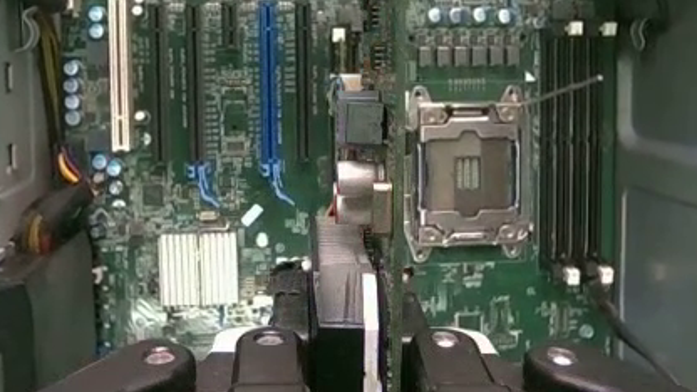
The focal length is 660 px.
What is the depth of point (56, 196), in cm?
31.1
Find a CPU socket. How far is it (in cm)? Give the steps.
Pixel: (471, 166)
Opposite edges: (469, 103), (469, 245)
Apparent size = 245 − 103 = 142 px
Actual size ≈ 8.4 cm
Distance = focal length × actual size ÷ apparent size = 660 × 8.4 ÷ 142 = 39.0 cm
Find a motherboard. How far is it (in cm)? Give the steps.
Pixel: (245, 86)
Opposite edges: (89, 161), (612, 113)
Apparent size = √((612 − 89)² + (161 − 113)²) = 525 px
Actual size ≈ 30.7 cm
Distance = focal length × actual size ÷ apparent size = 660 × 30.7 ÷ 525 = 38.6 cm
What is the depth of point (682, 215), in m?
0.338
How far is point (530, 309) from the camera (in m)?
0.395
